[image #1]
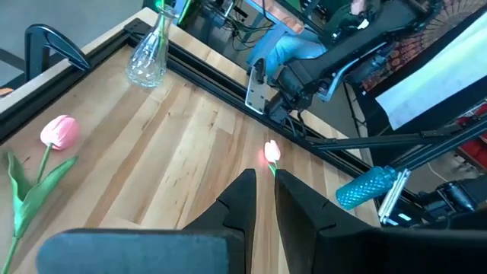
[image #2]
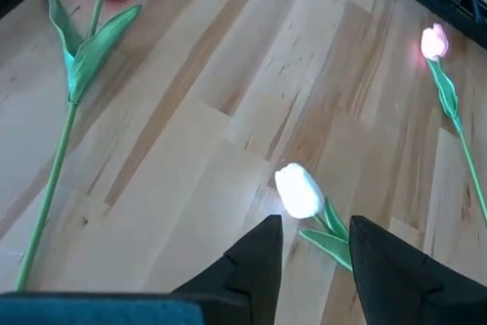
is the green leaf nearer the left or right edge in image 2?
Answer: right
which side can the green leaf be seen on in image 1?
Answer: left
